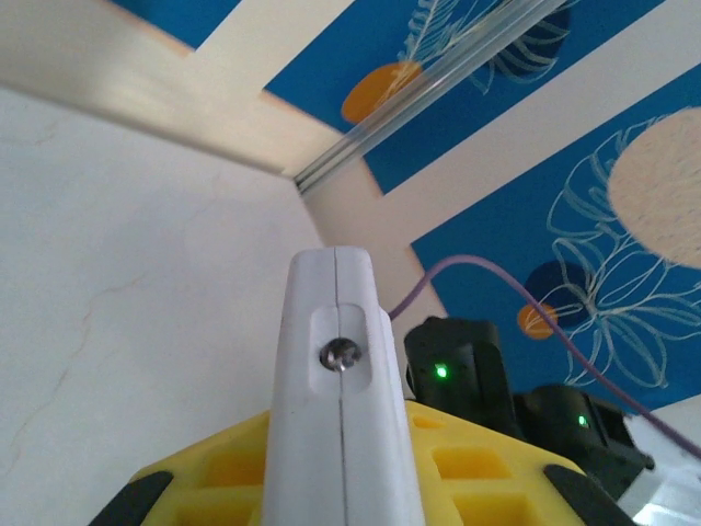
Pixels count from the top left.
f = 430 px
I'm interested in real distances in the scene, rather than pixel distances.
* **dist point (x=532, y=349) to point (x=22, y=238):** 705mm
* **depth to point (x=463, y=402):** 303mm
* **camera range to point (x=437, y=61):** 771mm
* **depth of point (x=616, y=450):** 277mm
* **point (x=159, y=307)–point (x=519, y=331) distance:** 568mm
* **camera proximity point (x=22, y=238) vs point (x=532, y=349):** Point (x=22, y=238)
